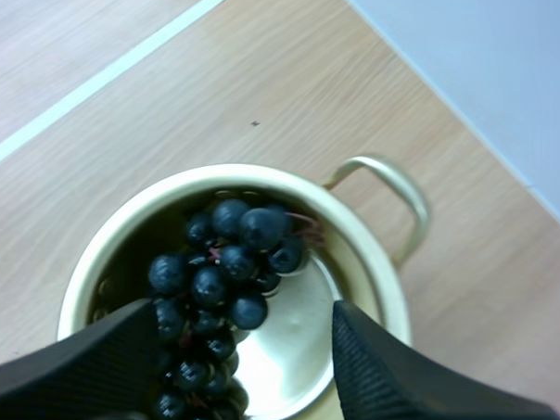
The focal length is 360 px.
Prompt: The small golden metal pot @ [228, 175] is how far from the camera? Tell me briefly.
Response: Estimated at 17.3 centimeters.

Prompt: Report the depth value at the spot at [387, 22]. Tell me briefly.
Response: It's about 26.8 centimeters away.

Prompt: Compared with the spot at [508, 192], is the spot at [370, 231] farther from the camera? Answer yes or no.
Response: No

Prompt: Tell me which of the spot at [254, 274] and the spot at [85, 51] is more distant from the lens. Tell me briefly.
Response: The spot at [85, 51] lies farther out.

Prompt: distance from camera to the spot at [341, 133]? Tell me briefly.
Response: 25.7 centimeters or so.

